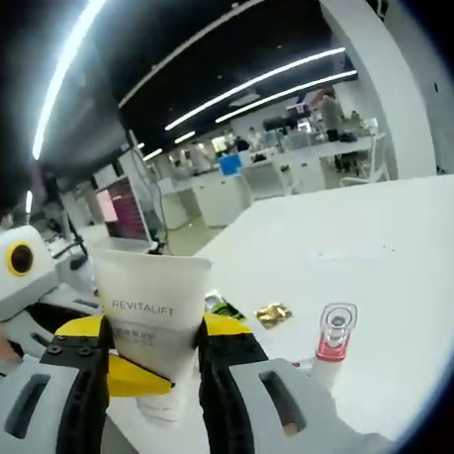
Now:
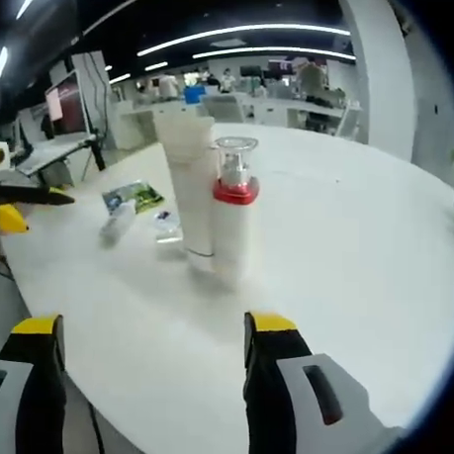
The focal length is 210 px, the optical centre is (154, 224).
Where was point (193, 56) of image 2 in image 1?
[216, 121]
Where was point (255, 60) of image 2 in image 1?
[273, 110]
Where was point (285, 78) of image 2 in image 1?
[305, 122]
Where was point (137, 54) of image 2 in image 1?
[166, 129]
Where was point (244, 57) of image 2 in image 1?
[262, 109]
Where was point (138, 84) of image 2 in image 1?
[171, 158]
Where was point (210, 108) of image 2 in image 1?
[249, 178]
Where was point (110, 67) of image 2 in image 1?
[142, 145]
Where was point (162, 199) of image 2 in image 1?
[243, 317]
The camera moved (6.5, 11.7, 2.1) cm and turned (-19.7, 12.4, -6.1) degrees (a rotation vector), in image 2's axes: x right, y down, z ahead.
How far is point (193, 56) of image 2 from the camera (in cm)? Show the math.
Same point in image 1: (216, 121)
Lens distortion: too large to triangulate
Depth by eye ≈ 383.7 cm
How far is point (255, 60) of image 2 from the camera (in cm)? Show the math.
Same point in image 1: (273, 110)
Lens distortion: too large to triangulate
Depth by eye ≈ 324.5 cm
